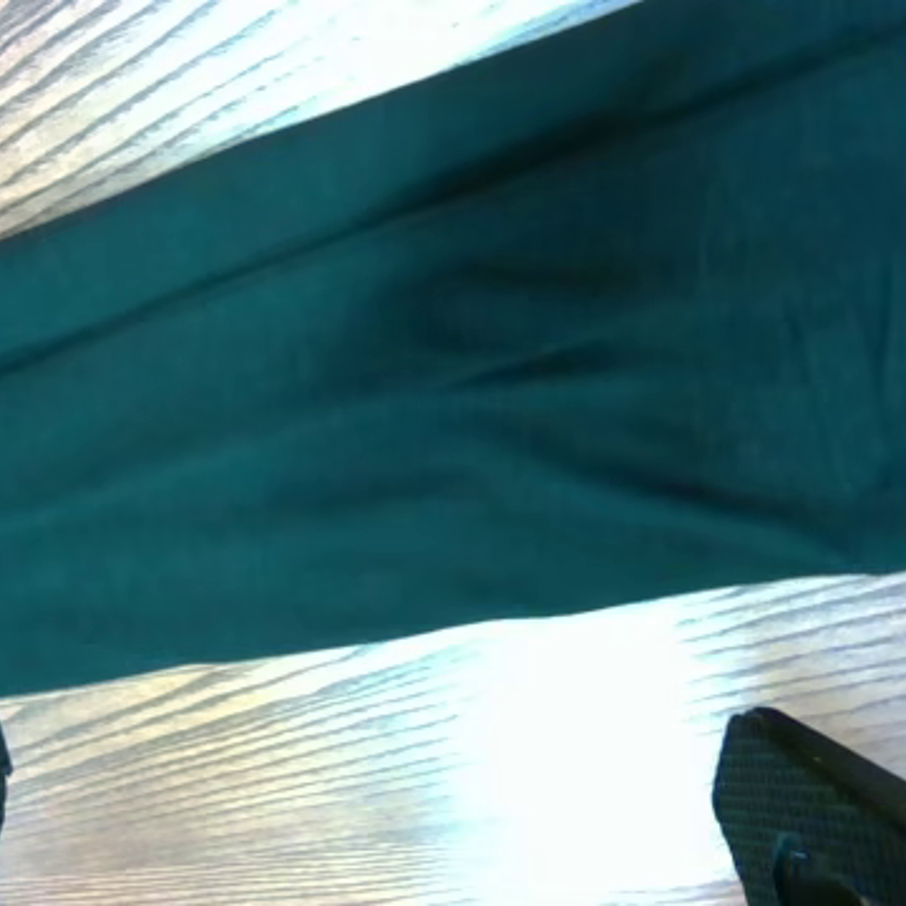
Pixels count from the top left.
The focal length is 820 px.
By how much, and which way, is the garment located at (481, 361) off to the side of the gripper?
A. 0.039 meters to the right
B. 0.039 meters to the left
A
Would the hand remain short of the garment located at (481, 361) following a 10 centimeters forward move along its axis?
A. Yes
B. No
A
